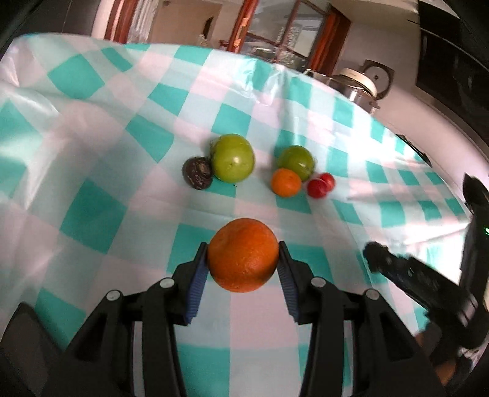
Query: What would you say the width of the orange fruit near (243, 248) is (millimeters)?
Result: 40
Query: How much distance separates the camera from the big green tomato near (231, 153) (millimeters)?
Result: 221
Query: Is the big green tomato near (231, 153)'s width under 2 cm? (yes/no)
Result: No
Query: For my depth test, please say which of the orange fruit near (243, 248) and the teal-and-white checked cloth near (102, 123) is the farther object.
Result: teal-and-white checked cloth
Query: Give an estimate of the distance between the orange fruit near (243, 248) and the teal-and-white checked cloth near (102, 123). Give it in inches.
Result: 6.2
